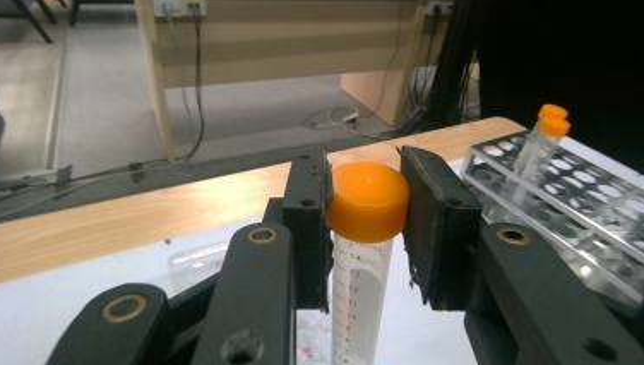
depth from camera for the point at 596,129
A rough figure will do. 1.1 m.
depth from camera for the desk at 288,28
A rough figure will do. 1.5 m.
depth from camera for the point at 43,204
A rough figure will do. 1.3 m.
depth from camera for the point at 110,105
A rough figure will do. 2.0 m.
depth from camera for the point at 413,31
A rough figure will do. 1.7 m.
